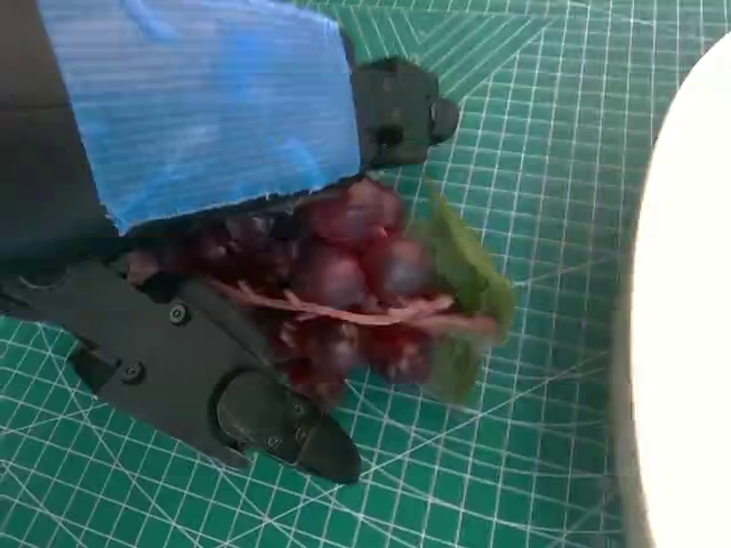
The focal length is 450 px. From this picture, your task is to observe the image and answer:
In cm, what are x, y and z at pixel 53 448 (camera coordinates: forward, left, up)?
(15.5, 10.9, -6.0)

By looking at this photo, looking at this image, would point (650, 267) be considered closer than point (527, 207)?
Yes

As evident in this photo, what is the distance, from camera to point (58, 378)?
0.17 m

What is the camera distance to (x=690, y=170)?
11.2 centimetres

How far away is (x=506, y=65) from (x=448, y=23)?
42 mm

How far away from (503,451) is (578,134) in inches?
5.21

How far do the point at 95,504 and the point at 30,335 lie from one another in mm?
75

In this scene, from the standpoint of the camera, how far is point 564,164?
180 millimetres

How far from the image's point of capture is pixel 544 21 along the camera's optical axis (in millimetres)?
218

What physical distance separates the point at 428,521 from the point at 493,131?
0.15 meters

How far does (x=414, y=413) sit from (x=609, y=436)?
0.06 meters

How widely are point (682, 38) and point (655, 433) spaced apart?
0.658ft

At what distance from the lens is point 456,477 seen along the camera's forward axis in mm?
134

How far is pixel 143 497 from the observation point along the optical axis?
0.473 feet

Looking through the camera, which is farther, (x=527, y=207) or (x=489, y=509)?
(x=527, y=207)

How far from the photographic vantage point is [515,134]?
0.19 meters

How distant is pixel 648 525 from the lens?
0.268ft

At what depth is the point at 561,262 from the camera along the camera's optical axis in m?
0.16

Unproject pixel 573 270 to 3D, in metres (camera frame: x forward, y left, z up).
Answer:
(0.160, -0.075, 0.002)

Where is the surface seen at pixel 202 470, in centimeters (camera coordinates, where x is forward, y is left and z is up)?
(14.6, 5.3, -6.4)

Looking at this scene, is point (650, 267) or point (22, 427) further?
point (22, 427)
